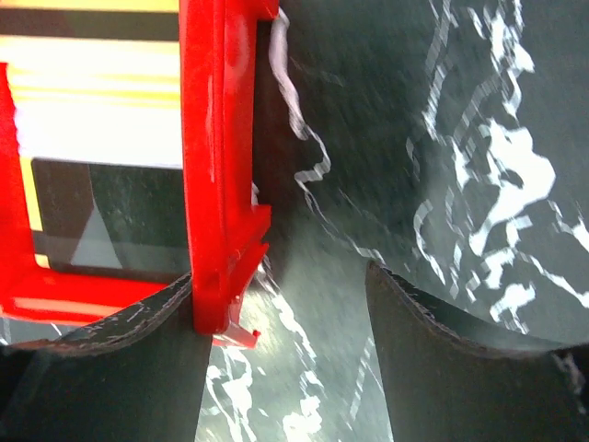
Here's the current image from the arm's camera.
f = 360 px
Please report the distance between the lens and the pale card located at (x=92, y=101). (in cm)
about 16.5 cm
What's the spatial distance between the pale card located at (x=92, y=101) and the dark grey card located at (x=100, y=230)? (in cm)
about 6.5 cm
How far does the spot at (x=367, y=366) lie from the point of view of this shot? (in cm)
about 19.5 cm
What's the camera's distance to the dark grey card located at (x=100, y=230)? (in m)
about 0.187 m
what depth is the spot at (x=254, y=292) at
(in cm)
about 19.0 cm
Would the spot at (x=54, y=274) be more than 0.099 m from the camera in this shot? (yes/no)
yes
